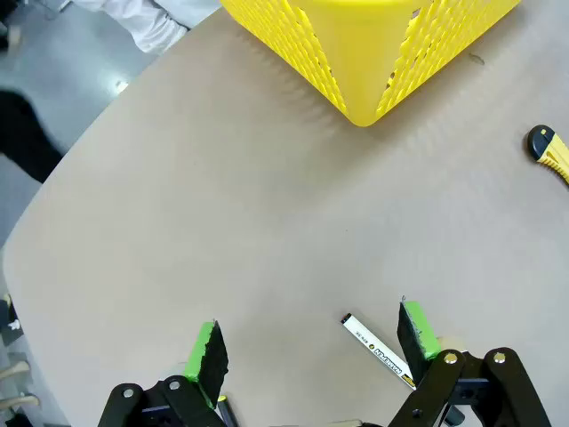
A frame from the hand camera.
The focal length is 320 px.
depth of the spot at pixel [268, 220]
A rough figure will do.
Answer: 26 centimetres.
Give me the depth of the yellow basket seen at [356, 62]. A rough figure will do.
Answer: That's 13 centimetres.
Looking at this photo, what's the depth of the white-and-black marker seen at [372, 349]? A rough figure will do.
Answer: The depth is 22 centimetres.
